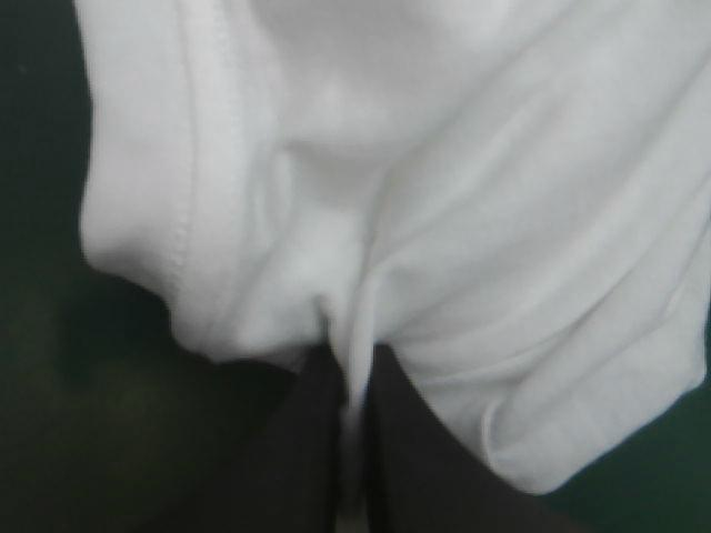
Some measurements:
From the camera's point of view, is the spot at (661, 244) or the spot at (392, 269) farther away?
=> spot at (661, 244)
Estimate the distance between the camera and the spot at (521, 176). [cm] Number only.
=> 11.8
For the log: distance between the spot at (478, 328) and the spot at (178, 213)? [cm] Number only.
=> 6.8
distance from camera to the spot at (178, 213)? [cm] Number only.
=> 10.1
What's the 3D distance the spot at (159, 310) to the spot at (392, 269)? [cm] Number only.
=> 4.8
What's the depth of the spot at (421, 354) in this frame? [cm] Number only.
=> 12.1
